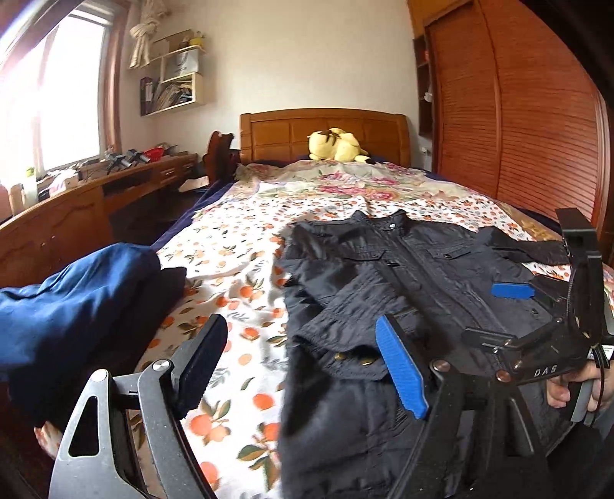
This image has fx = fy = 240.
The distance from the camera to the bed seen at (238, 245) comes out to 53.0cm.
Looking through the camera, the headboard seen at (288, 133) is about 165.9cm away.
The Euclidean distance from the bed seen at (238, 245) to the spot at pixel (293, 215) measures 25.6cm.
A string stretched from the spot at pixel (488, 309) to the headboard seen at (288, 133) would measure 178.9cm.
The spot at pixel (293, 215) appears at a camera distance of 72.9cm.
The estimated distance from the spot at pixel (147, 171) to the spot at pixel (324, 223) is 118.1cm.
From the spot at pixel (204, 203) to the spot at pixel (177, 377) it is 98.8cm.
